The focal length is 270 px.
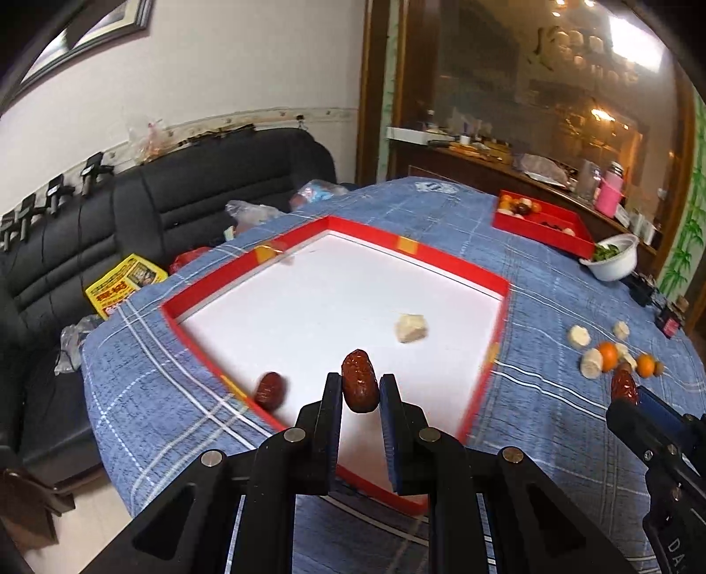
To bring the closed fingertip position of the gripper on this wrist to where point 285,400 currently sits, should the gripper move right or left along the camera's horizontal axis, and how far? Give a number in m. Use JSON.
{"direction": "left", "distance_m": 0.048}

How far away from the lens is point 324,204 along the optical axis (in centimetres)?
46.1

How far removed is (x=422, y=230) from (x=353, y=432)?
0.345 m

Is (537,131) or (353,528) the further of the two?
(537,131)

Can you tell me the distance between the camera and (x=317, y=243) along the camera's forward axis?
13.75 inches

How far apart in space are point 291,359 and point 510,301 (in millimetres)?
256

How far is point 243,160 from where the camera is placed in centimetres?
95.3

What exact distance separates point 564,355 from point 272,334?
11.62 inches

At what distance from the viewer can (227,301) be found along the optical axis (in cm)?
25.0

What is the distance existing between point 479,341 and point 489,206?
477 mm

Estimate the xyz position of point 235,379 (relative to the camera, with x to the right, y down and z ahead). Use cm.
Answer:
(-8.9, 5.0, 18.7)

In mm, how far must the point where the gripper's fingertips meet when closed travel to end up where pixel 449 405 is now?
92

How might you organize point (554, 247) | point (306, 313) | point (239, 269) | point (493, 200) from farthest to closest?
point (493, 200), point (554, 247), point (239, 269), point (306, 313)

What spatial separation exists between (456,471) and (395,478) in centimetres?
1.8

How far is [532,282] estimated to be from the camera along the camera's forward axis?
0.325 metres

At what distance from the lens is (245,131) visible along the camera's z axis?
0.966 m

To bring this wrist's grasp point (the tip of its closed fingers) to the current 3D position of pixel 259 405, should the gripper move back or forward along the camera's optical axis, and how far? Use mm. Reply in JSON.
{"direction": "forward", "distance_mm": 33}

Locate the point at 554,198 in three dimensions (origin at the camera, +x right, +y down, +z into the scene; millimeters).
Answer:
(639, -369, 635)

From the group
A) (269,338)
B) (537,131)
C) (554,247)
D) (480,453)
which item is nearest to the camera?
(480,453)

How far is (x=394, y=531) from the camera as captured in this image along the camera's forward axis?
0.386ft

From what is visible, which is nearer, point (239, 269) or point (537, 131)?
point (239, 269)

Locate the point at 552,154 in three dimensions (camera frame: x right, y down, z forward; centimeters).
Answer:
(76.5, -61.4, 70.3)

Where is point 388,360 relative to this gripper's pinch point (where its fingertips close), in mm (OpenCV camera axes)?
(27, 2, 80)

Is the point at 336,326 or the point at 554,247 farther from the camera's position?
the point at 554,247

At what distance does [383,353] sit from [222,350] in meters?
0.133

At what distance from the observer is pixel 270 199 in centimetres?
106.4

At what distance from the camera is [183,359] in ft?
0.637
